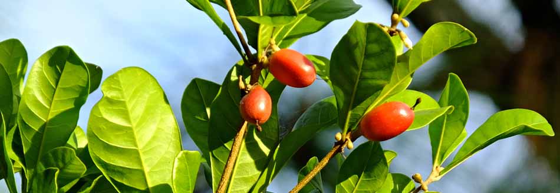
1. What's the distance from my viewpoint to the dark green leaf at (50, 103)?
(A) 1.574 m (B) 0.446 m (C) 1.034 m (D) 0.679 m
(B) 0.446 m
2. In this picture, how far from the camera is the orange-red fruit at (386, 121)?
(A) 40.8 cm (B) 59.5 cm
(A) 40.8 cm
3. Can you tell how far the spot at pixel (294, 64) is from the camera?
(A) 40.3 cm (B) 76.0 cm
(A) 40.3 cm
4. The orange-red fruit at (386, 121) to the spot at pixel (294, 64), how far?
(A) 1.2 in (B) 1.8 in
(B) 1.8 in
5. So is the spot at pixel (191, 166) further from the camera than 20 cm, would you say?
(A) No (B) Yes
(B) Yes
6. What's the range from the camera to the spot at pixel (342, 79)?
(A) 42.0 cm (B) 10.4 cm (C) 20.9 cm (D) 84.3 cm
(A) 42.0 cm
